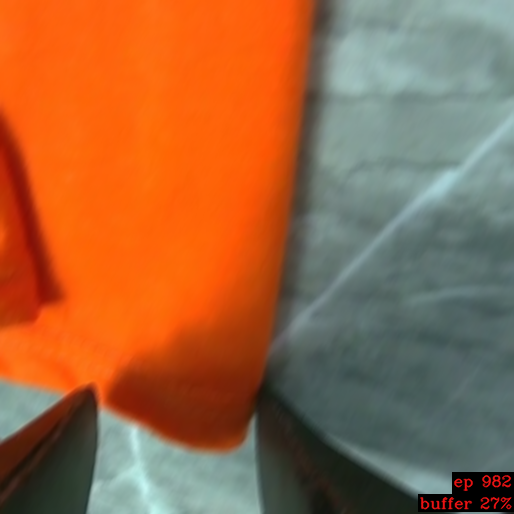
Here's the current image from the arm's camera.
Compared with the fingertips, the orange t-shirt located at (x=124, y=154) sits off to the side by 0.9 centimeters to the left.
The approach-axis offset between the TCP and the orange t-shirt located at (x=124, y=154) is 1.9 centimeters.
